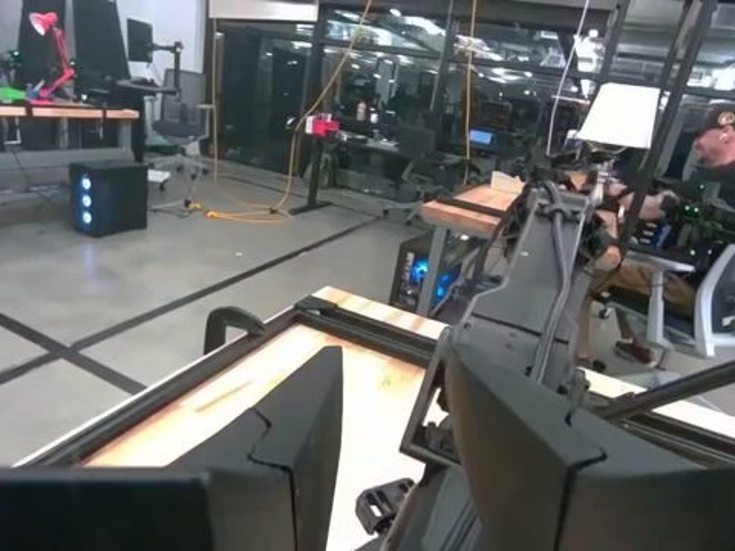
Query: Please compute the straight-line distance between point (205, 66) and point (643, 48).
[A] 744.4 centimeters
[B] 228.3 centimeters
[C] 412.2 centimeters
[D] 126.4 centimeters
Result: C
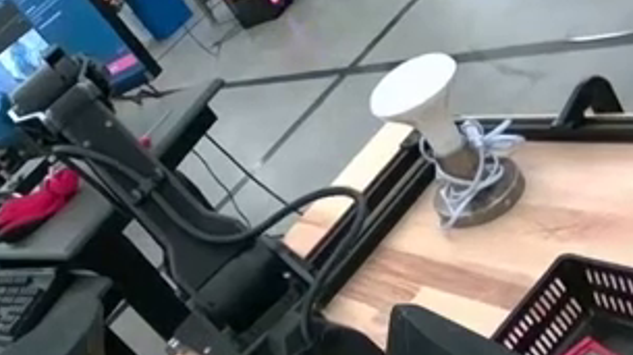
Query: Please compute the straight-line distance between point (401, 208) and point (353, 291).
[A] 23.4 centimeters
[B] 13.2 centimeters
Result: B
